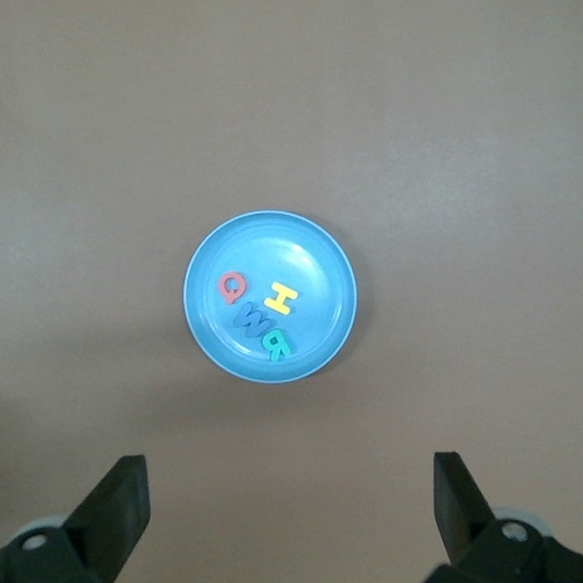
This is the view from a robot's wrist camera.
Along the approach direction, how far must the gripper still advance to reach the blue plate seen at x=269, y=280?
[1] 27.9 cm
[2] 90.8 cm
[3] 41.3 cm
[4] 61.2 cm
3

To aim at the blue plate, where should the TCP go, across and up or down?
[1] left 5.0 cm, up 1.5 cm
[2] right 5.0 cm, up 1.5 cm
1

